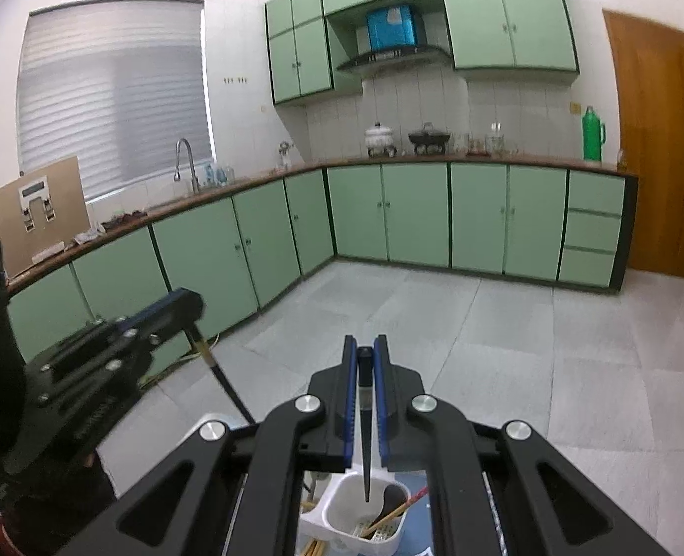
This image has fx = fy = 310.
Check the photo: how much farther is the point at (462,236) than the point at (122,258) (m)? The point at (462,236) sits 0.70 metres further back.
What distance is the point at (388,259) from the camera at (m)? I'd say 2.20 metres.
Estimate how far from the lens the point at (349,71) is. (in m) Roughly 1.89 metres.
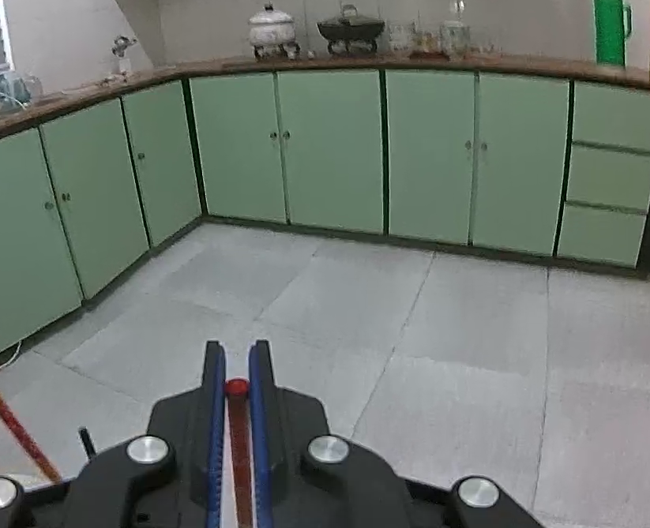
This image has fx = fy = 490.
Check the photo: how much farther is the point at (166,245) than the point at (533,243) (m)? The point at (166,245) sits 0.36 metres further back.
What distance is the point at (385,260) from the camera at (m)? I'd say 1.97 metres.
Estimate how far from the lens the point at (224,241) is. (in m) Roughly 2.20 metres.
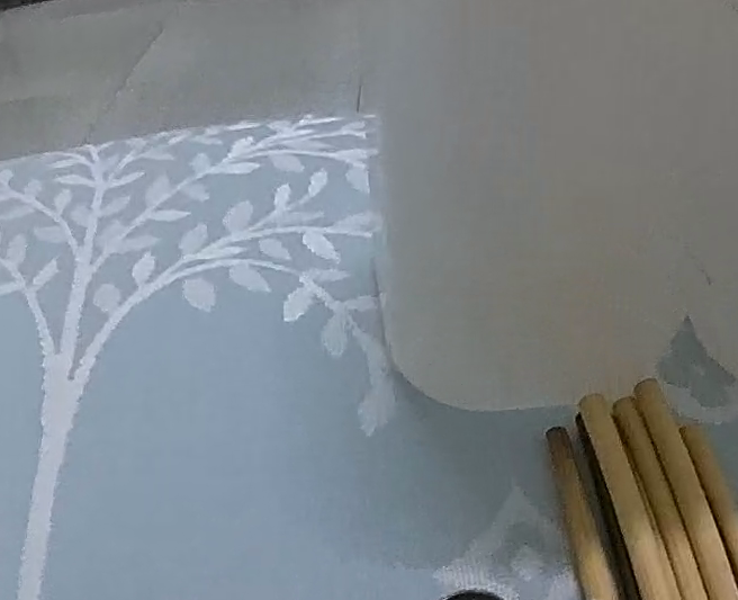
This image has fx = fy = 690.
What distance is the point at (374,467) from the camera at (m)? I'd say 0.13 metres.
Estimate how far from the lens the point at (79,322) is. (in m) Roughly 0.16 metres.
